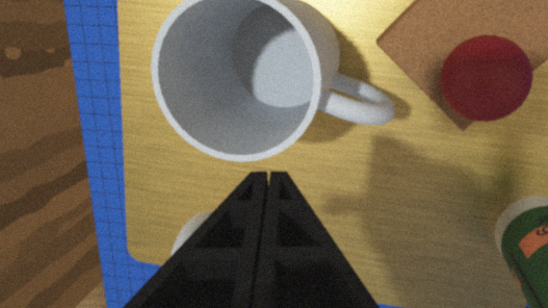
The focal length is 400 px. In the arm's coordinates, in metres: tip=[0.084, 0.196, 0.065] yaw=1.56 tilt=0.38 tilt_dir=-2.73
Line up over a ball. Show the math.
Ball: pixel (486, 78)
Spot straight below the gripper: (328, 88)
Gap right in the image ≈ 0.074 m
Gap up in the image ≈ 0.021 m
Image right, in the arm's axes = (cos(yaw), sin(yaw)) = (cos(1.56), sin(1.56)) = (0.011, 1.000)
Image up, in the arm's axes = (-sin(yaw), cos(yaw)) = (-1.000, 0.011)
Move = gap right * image right + gap up * image up = 0.074 * (0.011, 1.000) + 0.021 * (-1.000, 0.011) = (-0.020, 0.074) m
New position = tip + move = (0.084, 0.196) + (-0.020, 0.074) = (0.064, 0.270) m
Distance to move = sqrt((-0.020)^2 + 0.074^2) = 0.077 m
Already lined up (within 0.02 m)? 0.077 >= 0.02, so no
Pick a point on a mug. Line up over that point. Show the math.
Mug: pixel (252, 73)
Spot straight below the gripper: (328, 88)
Gap right in the image ≈ -0.050 m
Gap up in the image ≈ 0.009 m
Image right, in the arm's axes = (cos(yaw), sin(yaw)) = (cos(1.56), sin(1.56)) = (0.011, 1.000)
Image up, in the arm's axes = (-sin(yaw), cos(yaw)) = (-1.000, 0.011)
Move = gap right * image right + gap up * image up = -0.050 * (0.011, 1.000) + 0.009 * (-1.000, 0.011) = (-0.010, -0.050) m
New position = tip + move = (0.084, 0.196) + (-0.010, -0.050) = (0.074, 0.146) m
Distance to move = sqrt((-0.010)^2 + (-0.050)^2) = 0.051 m
Already lined up (within 0.02 m)? 0.051 >= 0.02, so no
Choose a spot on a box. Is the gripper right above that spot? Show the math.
Box: pixel (471, 10)
Spot straight below the gripper: (328, 88)
Gap right in the image ≈ 0.074 m
Gap up in the image ≈ 0.049 m
Image right, in the arm's axes = (cos(yaw), sin(yaw)) = (cos(1.56), sin(1.56)) = (0.011, 1.000)
Image up, in the arm's axes = (-sin(yaw), cos(yaw)) = (-1.000, 0.011)
Move = gap right * image right + gap up * image up = 0.074 * (0.011, 1.000) + 0.049 * (-1.000, 0.011) = (-0.048, 0.075) m
New position = tip + move = (0.084, 0.196) + (-0.048, 0.075) = (0.036, 0.271) m
Distance to move = sqrt((-0.048)^2 + 0.075^2) = 0.089 m
Lined up (within 0.02 m)? 0.089 >= 0.02, so no
